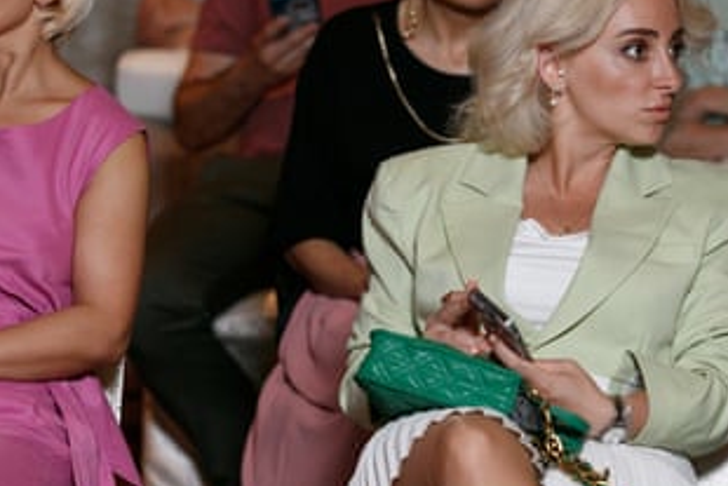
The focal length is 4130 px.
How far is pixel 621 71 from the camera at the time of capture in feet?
18.9

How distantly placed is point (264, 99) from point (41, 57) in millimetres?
2212

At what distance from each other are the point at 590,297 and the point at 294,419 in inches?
48.6

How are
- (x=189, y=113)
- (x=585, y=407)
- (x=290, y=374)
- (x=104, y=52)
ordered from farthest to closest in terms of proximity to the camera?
(x=104, y=52), (x=189, y=113), (x=290, y=374), (x=585, y=407)

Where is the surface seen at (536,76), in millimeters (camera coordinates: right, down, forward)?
(246, -238, 5888)

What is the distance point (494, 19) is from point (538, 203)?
0.30 meters

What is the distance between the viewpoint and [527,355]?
5372 millimetres

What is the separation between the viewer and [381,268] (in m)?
5.85

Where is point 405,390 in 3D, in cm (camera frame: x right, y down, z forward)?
(5, 19, 530)

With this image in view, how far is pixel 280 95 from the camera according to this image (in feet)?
26.4

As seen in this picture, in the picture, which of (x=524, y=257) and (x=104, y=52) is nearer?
(x=524, y=257)

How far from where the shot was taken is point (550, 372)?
210 inches

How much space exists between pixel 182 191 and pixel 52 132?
10.4 feet

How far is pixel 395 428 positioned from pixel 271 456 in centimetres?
137

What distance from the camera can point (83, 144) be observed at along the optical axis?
18.6 ft

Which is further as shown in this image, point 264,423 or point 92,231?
point 264,423

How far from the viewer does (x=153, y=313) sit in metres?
7.66

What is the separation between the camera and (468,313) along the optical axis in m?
5.52

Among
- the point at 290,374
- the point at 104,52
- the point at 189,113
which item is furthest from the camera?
the point at 104,52

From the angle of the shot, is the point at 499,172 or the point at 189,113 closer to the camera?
the point at 499,172

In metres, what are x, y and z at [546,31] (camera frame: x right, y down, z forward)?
(0.26, -0.30, 5.82)

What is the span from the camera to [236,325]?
788 centimetres

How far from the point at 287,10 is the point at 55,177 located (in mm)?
2047
